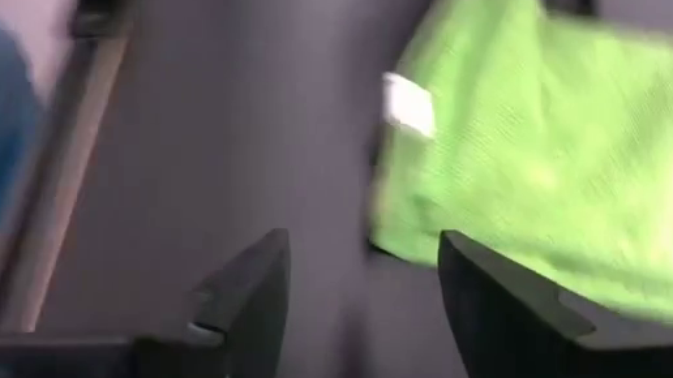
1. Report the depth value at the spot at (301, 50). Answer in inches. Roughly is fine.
I'd say 8 in.
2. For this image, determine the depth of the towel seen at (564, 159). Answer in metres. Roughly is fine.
The towel seen at (564, 159) sits about 0.18 m away.
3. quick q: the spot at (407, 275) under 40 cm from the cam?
yes
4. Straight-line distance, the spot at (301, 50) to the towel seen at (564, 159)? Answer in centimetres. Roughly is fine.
~13 cm
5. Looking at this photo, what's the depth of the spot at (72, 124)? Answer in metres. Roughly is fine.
The depth is 0.17 m.
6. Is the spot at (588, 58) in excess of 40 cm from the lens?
no
